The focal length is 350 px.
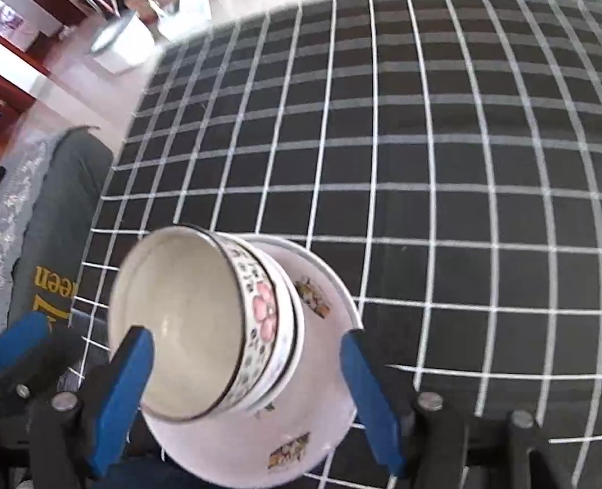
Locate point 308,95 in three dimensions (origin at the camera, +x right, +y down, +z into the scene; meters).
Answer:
(0.012, -0.164, 0.358)

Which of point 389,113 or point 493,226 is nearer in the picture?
point 493,226

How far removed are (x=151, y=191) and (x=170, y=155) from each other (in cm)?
5.2

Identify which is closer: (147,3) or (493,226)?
(493,226)

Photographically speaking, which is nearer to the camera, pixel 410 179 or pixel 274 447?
pixel 274 447

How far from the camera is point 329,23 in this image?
388 millimetres

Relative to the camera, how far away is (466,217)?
0.259 m

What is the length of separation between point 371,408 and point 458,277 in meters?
0.192

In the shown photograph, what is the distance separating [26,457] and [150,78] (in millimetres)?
590

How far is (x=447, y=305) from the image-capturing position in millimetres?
244

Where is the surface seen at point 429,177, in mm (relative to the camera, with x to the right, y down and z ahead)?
(113, -57, 281)

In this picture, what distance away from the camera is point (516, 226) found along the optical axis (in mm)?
241

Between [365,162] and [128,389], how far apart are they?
0.899ft

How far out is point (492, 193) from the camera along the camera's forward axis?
257 mm

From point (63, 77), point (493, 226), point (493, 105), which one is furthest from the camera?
point (63, 77)

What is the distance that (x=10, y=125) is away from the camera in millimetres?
2185

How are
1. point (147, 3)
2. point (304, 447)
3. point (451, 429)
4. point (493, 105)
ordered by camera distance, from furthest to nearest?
1. point (147, 3)
2. point (493, 105)
3. point (304, 447)
4. point (451, 429)

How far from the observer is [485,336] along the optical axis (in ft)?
0.741

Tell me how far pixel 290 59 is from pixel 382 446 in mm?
423

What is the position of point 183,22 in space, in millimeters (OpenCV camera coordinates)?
(-510, -1057, 1309)

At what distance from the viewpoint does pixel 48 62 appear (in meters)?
2.344

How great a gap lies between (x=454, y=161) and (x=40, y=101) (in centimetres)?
293.8

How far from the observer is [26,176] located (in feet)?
1.971
